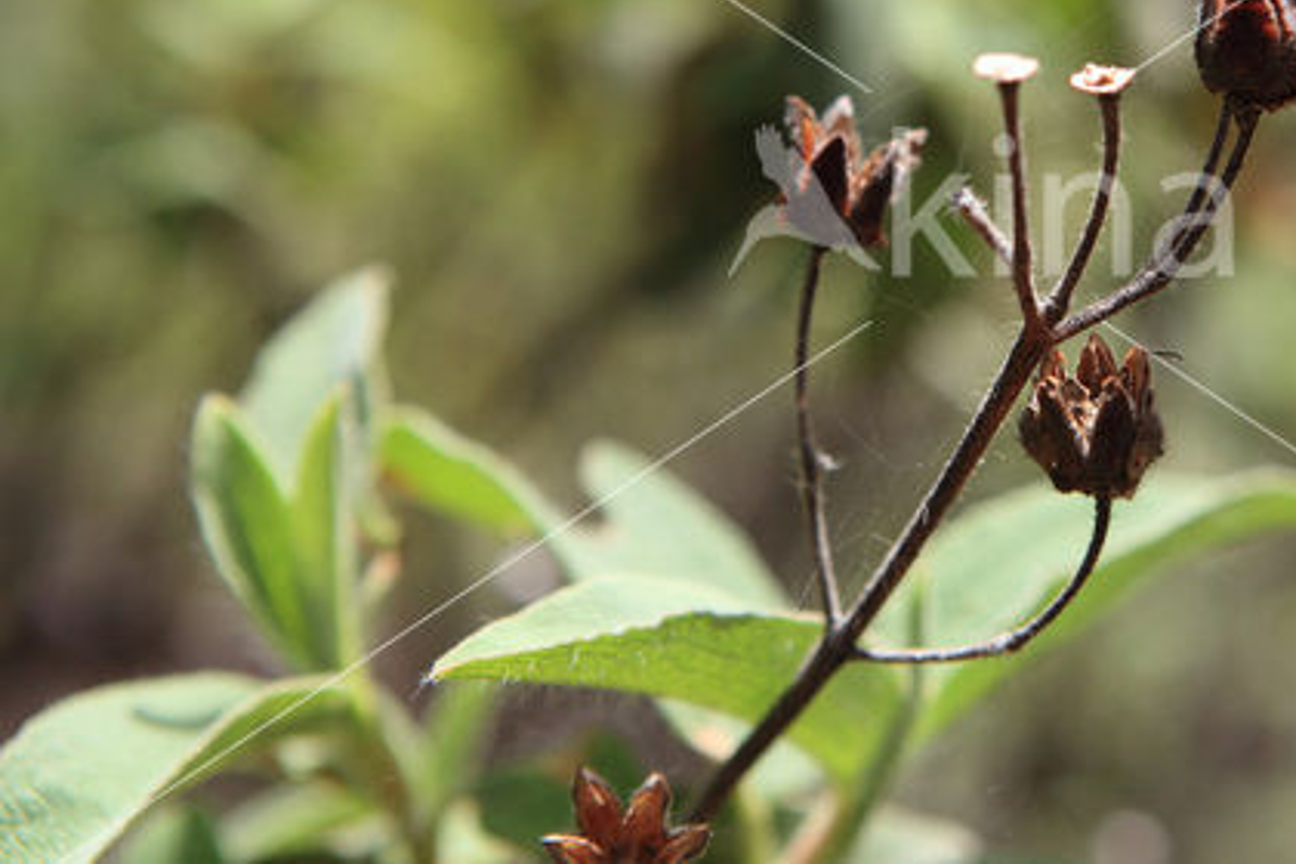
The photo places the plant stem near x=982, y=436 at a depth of 0.13 m.
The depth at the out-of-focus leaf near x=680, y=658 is 0.14 m.
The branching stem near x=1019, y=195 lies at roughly 0.13 m from the camera.
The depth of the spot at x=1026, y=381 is 0.13 m.
